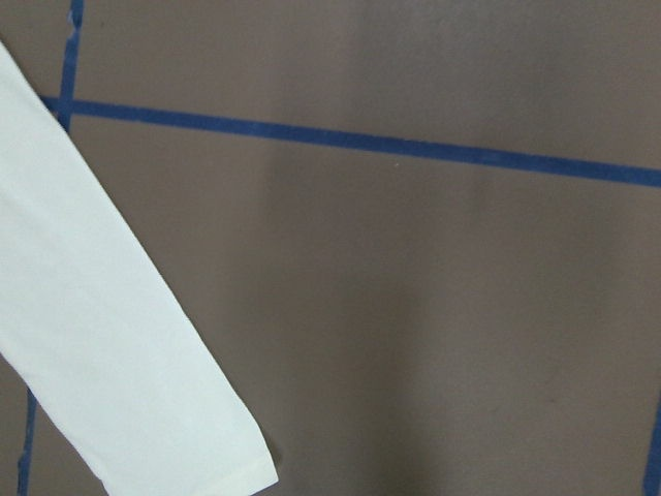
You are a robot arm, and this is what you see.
In this image, the depth of point <560, 54> is roughly 27.8cm.
The estimated distance from point <560, 54> to point <470, 326> is 16.8cm.
Point <470, 326> appears at a camera distance of 29.2cm.
Along the camera's viewing axis, point <490, 94> is 28.4cm out.
In camera coordinates, point <127, 188> has a depth of 32.1cm.
